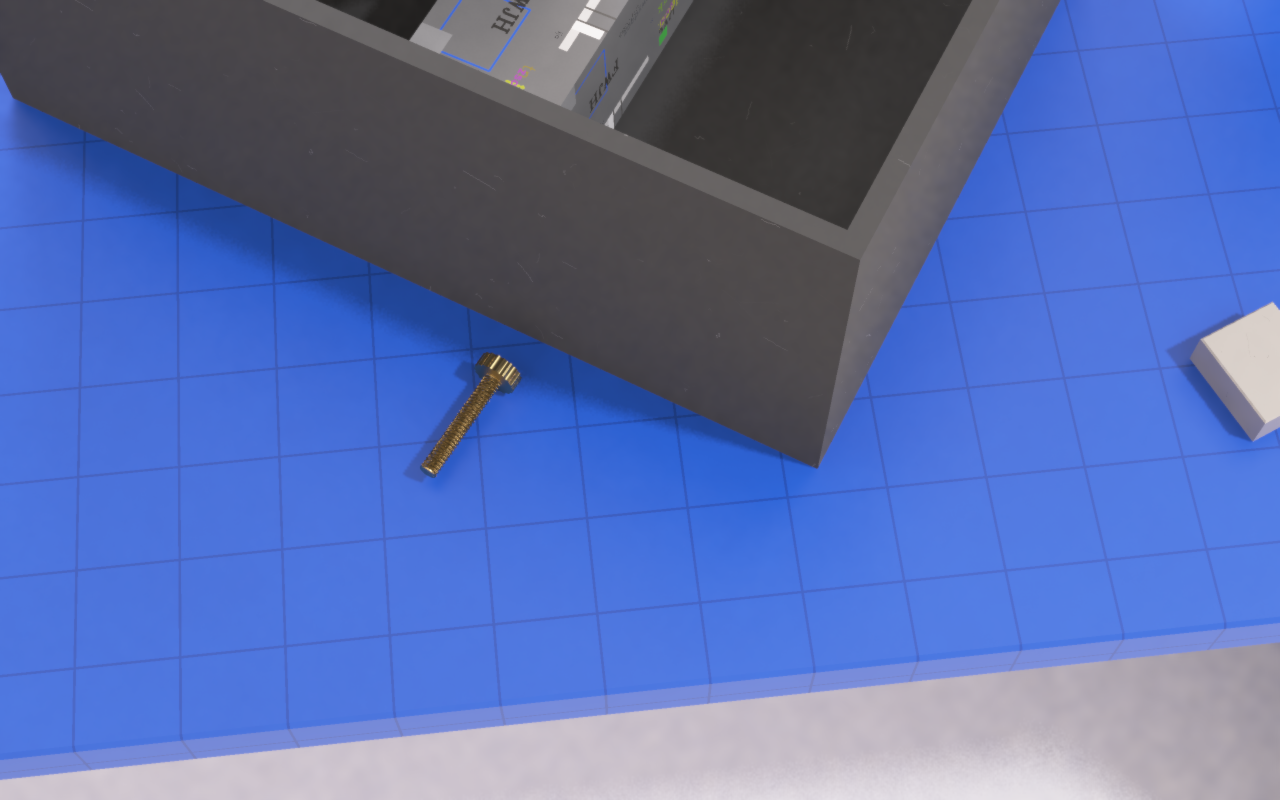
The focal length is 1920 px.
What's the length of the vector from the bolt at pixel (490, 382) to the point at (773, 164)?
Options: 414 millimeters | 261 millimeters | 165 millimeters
165 millimeters
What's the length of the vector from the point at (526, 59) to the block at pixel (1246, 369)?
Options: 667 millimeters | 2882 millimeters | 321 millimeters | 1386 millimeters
321 millimeters
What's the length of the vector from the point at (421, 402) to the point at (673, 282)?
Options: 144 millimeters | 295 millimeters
144 millimeters
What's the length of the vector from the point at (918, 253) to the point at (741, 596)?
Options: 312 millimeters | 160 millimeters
160 millimeters
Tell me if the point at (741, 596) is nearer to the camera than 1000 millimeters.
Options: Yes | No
Yes
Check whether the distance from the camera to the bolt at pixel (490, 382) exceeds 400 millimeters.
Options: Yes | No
Yes
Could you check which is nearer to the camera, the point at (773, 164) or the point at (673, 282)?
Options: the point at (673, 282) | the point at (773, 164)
the point at (673, 282)
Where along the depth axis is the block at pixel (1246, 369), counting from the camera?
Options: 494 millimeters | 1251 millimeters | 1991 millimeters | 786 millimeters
786 millimeters
